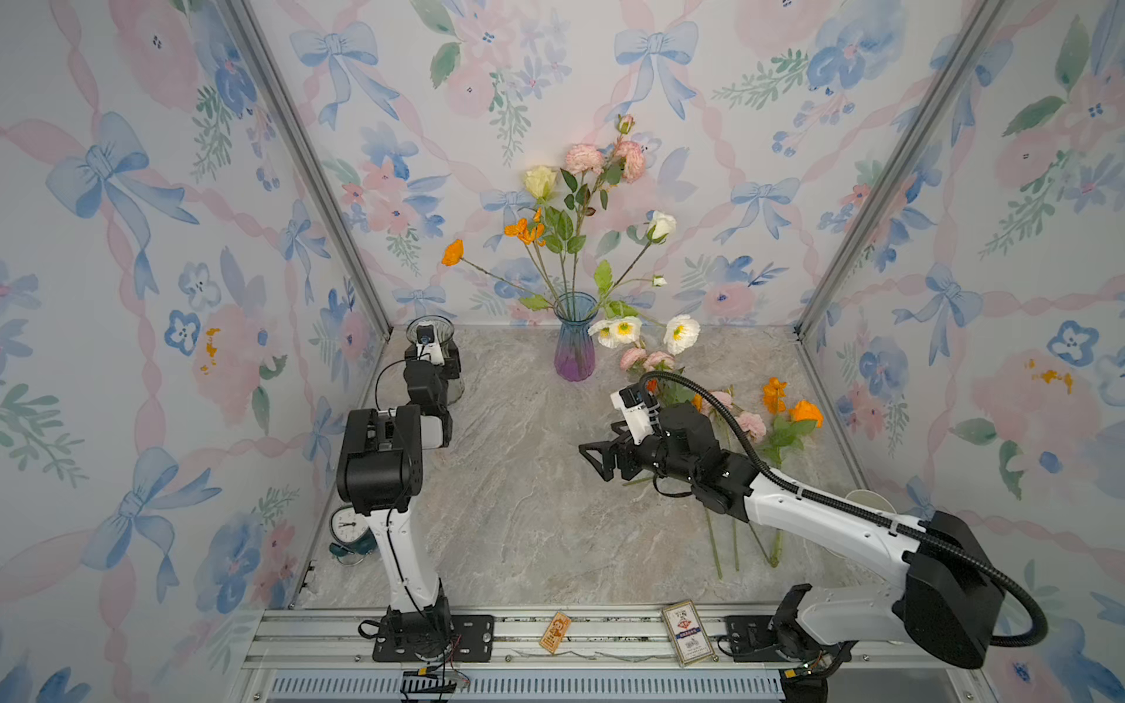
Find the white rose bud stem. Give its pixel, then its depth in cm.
(661, 225), 83.1 cm
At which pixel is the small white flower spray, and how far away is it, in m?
(623, 323), 0.686 m
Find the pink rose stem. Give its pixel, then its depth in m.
(587, 176), 0.914 m
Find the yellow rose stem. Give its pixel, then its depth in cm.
(541, 183), 89.2 cm
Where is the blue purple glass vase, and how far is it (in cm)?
(575, 355), 108.8 cm
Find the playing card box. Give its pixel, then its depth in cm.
(689, 637), 74.6 cm
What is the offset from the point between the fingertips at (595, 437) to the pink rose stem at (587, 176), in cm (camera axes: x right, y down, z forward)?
-0.8, -52.8, 12.8
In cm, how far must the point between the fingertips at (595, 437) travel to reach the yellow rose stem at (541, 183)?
52.5
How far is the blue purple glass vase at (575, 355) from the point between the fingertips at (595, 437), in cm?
34.3
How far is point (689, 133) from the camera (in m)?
0.874
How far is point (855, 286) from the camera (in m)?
1.055
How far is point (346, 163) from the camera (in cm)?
91.3
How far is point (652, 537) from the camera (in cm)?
87.6
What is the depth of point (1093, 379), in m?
0.566
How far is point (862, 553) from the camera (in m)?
0.472
